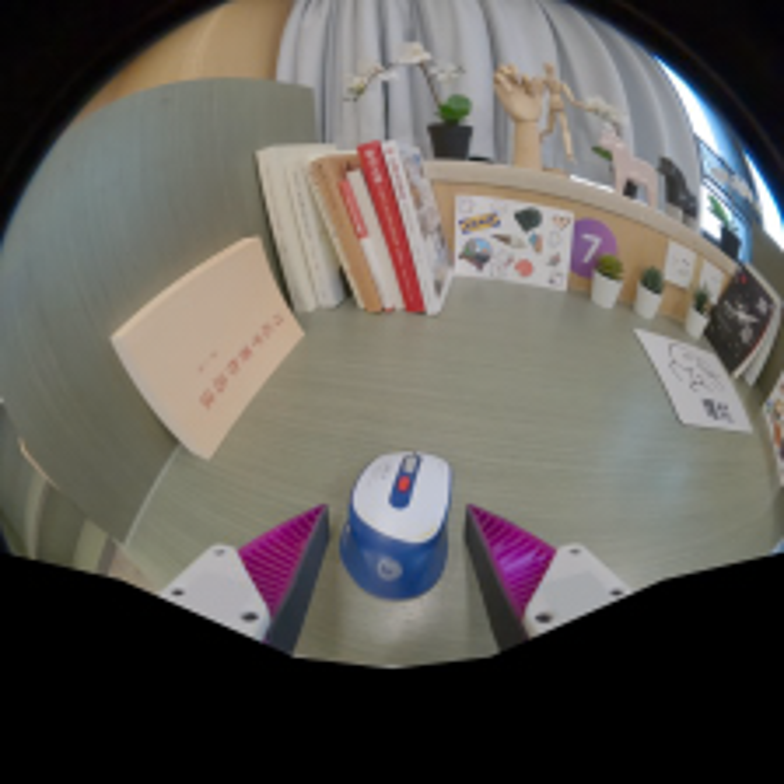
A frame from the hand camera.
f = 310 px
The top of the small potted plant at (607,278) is 0.087 metres above the table.
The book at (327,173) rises 0.219 metres from the table.
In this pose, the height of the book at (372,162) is 0.225 metres.
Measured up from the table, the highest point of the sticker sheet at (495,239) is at 0.134 metres.
